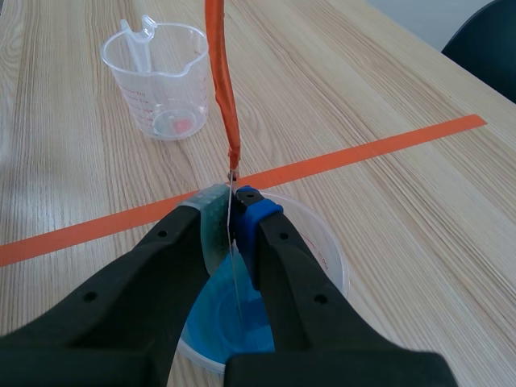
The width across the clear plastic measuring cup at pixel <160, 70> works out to 0.076 m.
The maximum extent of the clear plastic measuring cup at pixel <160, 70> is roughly 0.112 m.
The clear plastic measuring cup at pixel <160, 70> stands 0.087 m high.
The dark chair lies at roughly 0.466 m from the camera.
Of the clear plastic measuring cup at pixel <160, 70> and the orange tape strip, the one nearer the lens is the orange tape strip.
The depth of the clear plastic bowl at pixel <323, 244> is 0.259 m.
